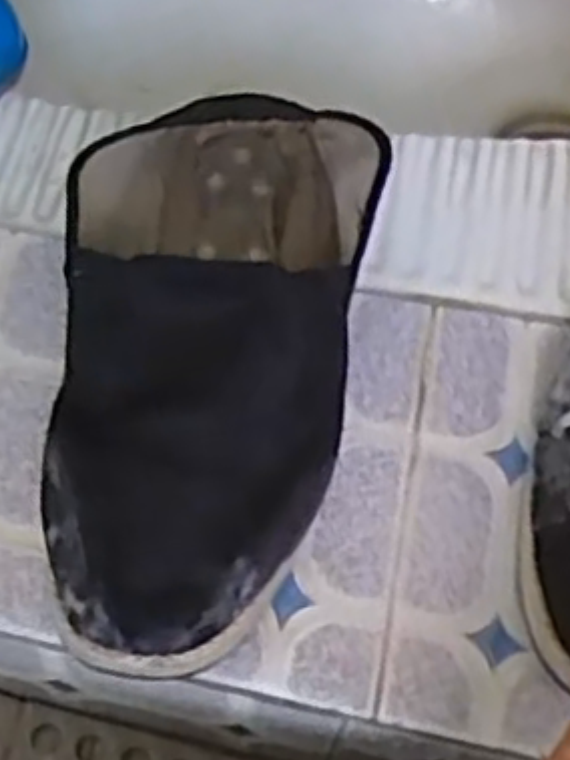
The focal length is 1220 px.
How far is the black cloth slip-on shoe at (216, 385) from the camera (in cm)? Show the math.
Edge pixels: (242, 94), (138, 676)
True size across the line of sight ≈ 23.3 cm
Size in the image = √((242 - 138)² + (676 - 94)²) = 591 px
Distance from the camera = focal length · true size / size in the image = 1220 · 23.3 / 591 = 48.1 cm
